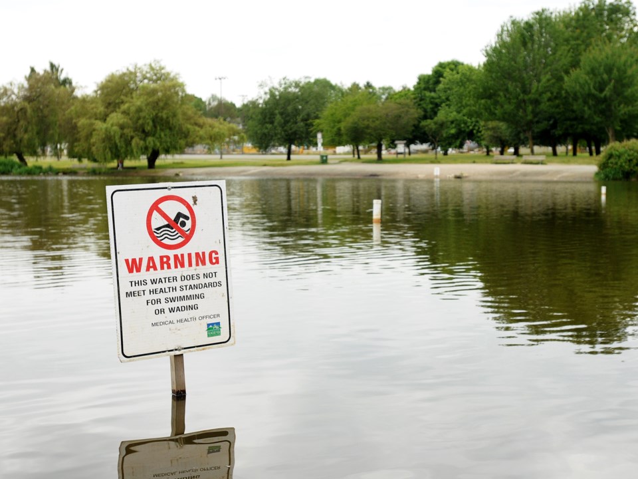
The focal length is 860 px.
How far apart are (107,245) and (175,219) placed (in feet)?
47.3

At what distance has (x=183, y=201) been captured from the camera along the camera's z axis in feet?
22.7

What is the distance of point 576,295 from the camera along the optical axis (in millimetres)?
12875

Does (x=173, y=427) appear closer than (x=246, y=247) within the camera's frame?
Yes

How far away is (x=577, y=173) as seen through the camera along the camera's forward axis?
61.9 metres

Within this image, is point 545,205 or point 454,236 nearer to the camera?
point 454,236

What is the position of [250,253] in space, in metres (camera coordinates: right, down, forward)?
(-1.49, 0.31, 18.78)

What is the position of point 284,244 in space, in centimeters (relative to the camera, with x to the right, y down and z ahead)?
(-85, 12, 2078)

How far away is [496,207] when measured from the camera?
33.2 m

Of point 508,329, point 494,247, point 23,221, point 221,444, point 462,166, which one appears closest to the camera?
point 221,444

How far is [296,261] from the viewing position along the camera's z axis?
17.4 metres

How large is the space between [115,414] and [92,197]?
3759cm

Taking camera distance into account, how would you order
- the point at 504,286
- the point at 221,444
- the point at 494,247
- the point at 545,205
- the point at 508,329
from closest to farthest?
the point at 221,444 < the point at 508,329 < the point at 504,286 < the point at 494,247 < the point at 545,205

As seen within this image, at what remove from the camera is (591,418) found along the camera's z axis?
673 centimetres

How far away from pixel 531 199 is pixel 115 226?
34325mm

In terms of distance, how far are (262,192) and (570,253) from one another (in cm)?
3120

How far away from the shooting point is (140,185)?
6.90m

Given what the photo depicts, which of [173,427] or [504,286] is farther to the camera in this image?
[504,286]

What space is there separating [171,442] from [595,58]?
8050 centimetres

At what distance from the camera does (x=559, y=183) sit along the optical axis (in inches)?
2219

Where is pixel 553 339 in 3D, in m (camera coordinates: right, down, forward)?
(2.66, 1.14, 9.73)

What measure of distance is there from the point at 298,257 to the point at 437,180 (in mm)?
45910

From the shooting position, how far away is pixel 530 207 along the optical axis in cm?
3319
